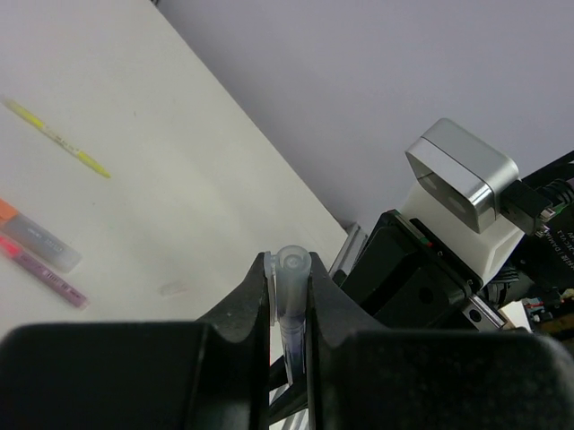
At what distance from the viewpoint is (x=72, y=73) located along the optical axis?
1.646ft

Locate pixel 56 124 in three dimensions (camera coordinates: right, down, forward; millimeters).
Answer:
(-297, -116, 438)

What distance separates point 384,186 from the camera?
2.663 feet

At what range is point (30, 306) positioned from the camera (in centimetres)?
32.0

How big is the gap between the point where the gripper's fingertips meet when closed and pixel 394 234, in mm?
63

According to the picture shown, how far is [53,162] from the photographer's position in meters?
0.409

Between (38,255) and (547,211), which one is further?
(38,255)

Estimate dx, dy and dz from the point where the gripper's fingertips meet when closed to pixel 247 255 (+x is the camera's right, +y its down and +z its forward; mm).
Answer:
(-68, 43, 407)

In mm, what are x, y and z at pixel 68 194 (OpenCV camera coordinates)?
(-258, -25, 402)

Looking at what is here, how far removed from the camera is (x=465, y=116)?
0.691 metres

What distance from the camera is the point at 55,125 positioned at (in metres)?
0.437

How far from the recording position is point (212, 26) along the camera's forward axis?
80.4 centimetres

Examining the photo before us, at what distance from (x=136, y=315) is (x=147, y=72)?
17.63 inches

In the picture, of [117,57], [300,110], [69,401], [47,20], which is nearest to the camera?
[69,401]

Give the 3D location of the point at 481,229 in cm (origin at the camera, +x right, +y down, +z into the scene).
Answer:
(8.3, 0.6, 15.4)

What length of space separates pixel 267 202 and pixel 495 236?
1.751 ft

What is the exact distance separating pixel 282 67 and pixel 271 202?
32.4 cm

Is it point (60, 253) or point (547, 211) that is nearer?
point (547, 211)

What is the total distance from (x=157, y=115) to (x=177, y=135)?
0.149 ft

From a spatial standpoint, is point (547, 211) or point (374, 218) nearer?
point (547, 211)

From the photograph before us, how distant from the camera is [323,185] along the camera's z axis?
34.04 inches

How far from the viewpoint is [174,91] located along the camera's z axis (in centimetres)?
64.8

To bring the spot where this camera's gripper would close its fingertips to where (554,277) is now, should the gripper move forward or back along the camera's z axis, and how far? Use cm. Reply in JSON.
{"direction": "forward", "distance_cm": 4.3}

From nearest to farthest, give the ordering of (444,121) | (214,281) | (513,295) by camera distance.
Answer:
(444,121) < (513,295) < (214,281)

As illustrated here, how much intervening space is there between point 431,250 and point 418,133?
625mm

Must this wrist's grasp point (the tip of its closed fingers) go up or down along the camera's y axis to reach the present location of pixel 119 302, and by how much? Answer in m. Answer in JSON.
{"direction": "down", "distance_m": 0.074}

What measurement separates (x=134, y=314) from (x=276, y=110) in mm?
589
